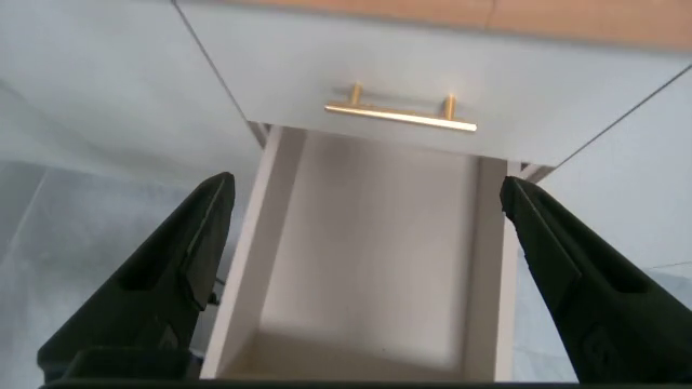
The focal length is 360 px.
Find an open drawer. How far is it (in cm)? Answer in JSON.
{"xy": [372, 249], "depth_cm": 59.5}
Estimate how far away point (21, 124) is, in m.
0.549
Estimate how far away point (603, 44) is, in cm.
21.0
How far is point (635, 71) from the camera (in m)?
0.223
